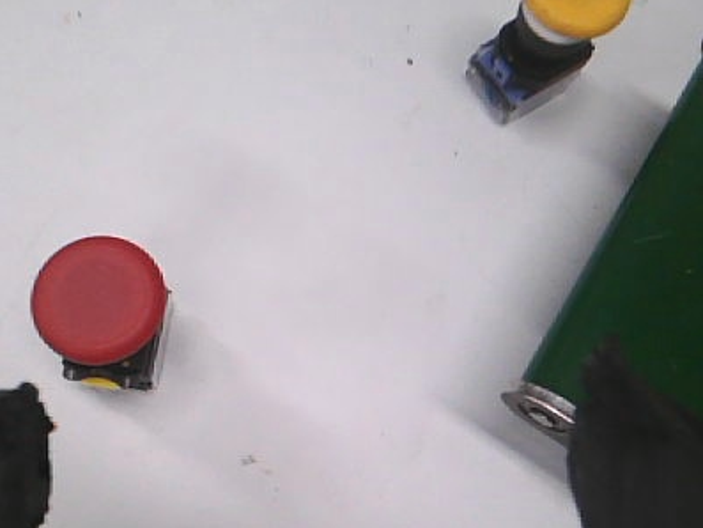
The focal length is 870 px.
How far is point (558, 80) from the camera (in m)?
0.34
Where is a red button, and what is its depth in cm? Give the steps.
Pixel: (101, 289)
Edges: (38, 330), (158, 270)
Size in pixels = √((158 − 38)² + (330 − 270)²) = 134 px
True size ≈ 3.8 cm
Depth = focal length × true size ÷ size in pixels = 870 × 3.8 ÷ 134 = 24.7 cm
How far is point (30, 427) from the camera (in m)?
0.11
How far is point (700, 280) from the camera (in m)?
0.28
